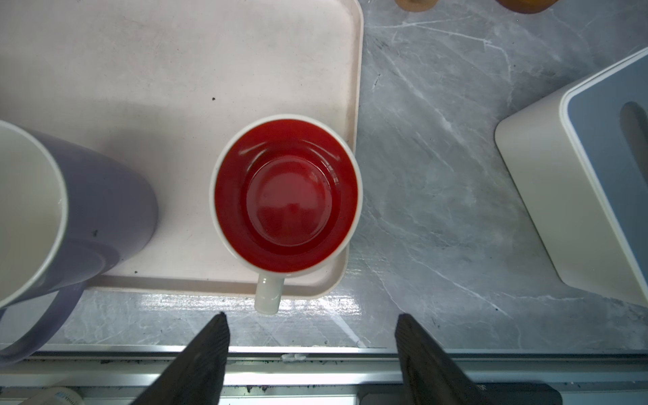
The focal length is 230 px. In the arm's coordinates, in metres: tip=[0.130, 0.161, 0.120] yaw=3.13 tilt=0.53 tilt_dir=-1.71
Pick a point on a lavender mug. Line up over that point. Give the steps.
Lavender mug: pixel (105, 210)
Where the gripper would land: (305, 263)
Gap right in the picture ≈ -0.116 m
Gap up in the picture ≈ 0.046 m
Picture right, in the arm's axes = (cos(yaw), sin(yaw)) = (cos(3.13), sin(3.13)) = (-1.000, 0.012)
Picture up, in the arm's axes = (-sin(yaw), cos(yaw)) = (-0.012, -1.000)
Move = gap right · picture right + gap up · picture up = -0.116 · (-1.000, 0.012) + 0.046 · (-0.012, -1.000) = (0.115, -0.047) m
New position = tip + move = (0.130, 0.161) + (0.115, -0.047) = (0.245, 0.114) m
Length of the move = √(0.115² + (-0.047)²) = 0.124 m
Lined up before the move (within 0.02 m)? 0.124 ≥ 0.02, so no
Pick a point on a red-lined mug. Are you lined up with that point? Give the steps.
Red-lined mug: pixel (285, 196)
Where the gripper would land: (305, 263)
Gap right in the picture ≈ -0.015 m
Gap up in the picture ≈ 0.054 m
Picture right, in the arm's axes = (cos(yaw), sin(yaw)) = (cos(3.13), sin(3.13)) = (-1.000, 0.012)
Picture up, in the arm's axes = (-sin(yaw), cos(yaw)) = (-0.012, -1.000)
Move = gap right · picture right + gap up · picture up = -0.015 · (-1.000, 0.012) + 0.054 · (-0.012, -1.000) = (0.014, -0.054) m
New position = tip + move = (0.130, 0.161) + (0.014, -0.054) = (0.144, 0.107) m
Length of the move = √(0.014² + (-0.054)²) = 0.056 m
Lined up (within 0.02 m)? 0.056 ≥ 0.02, so no
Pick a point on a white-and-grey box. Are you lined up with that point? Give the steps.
White-and-grey box: pixel (578, 192)
Where the gripper would land: (305, 263)
Gap right in the picture ≈ 0.221 m
Gap up in the picture ≈ 0.056 m
Picture right, in the arm's axes = (cos(yaw), sin(yaw)) = (cos(3.13), sin(3.13)) = (-1.000, 0.012)
Picture up, in the arm's axes = (-sin(yaw), cos(yaw)) = (-0.012, -1.000)
Move = gap right · picture right + gap up · picture up = 0.221 · (-1.000, 0.012) + 0.056 · (-0.012, -1.000) = (-0.222, -0.053) m
New position = tip + move = (0.130, 0.161) + (-0.222, -0.053) = (-0.092, 0.108) m
Length of the move = √((-0.222)² + (-0.053)²) = 0.228 m
Lined up (within 0.02 m)? 0.228 ≥ 0.02, so no
